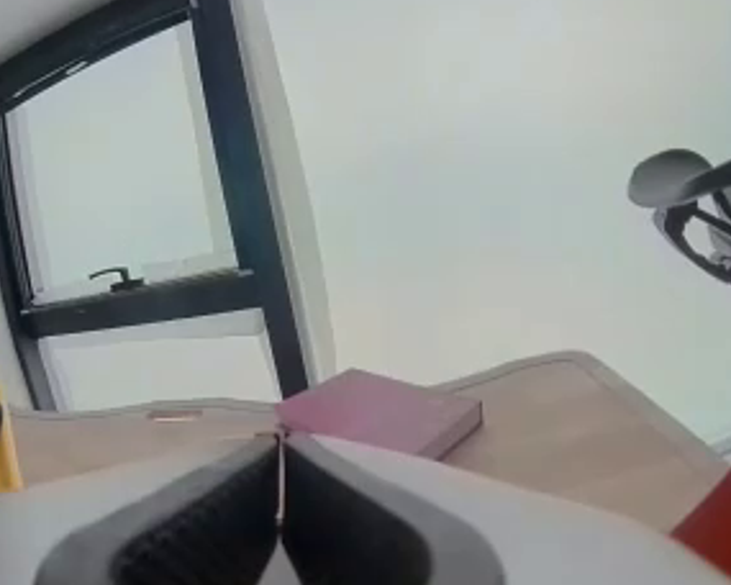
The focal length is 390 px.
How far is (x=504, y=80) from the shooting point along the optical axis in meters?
0.885

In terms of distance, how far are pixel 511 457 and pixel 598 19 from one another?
1098 millimetres

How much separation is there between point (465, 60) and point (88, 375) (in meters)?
1.455

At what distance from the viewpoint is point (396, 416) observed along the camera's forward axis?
1.558ft

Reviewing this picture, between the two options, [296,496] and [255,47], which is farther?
[255,47]

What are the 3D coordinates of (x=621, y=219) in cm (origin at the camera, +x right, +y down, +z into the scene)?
(67.9, -17.3, 95.3)

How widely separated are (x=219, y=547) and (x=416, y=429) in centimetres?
38.7

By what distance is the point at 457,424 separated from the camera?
0.441 m

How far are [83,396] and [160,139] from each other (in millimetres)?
894

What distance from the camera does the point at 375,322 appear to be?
1013 millimetres

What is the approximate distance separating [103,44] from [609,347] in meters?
1.644

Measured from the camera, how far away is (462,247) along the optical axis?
0.969 m

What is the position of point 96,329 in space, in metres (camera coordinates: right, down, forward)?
(-0.794, 0.132, 0.982)

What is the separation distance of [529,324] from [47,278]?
1466 millimetres

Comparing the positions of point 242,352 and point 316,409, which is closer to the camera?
point 316,409

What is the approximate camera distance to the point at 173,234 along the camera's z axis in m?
0.974

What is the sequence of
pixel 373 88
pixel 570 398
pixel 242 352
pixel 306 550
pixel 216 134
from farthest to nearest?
pixel 242 352
pixel 373 88
pixel 216 134
pixel 570 398
pixel 306 550

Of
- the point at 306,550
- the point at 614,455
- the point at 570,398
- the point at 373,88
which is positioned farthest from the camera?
the point at 373,88

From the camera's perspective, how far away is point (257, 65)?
860 millimetres

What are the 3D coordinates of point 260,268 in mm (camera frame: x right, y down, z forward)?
(-247, -55, 889)

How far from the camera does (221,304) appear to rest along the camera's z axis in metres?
0.941

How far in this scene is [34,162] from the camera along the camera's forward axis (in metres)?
0.915

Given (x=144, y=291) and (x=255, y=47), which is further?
(x=144, y=291)
